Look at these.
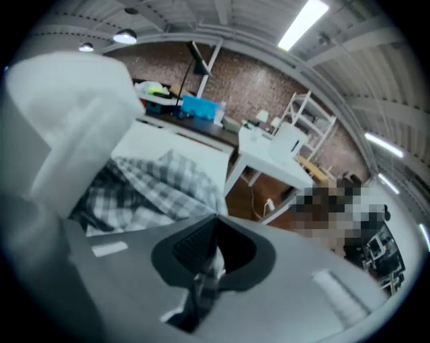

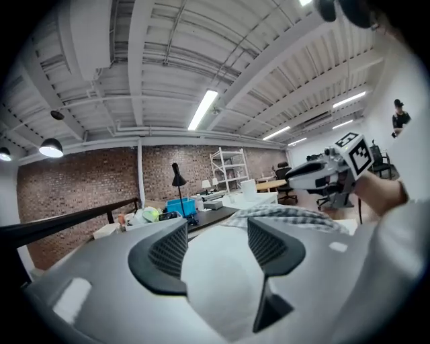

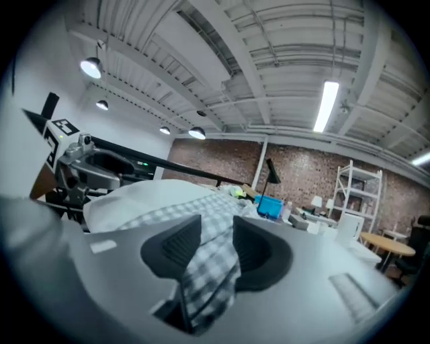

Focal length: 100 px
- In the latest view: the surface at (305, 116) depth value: 1.85 meters
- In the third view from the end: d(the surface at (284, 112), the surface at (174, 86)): 2.54 meters
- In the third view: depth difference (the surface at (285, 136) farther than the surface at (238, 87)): 0.63 meters
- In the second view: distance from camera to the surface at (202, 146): 3.39 meters
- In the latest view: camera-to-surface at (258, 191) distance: 2.75 meters
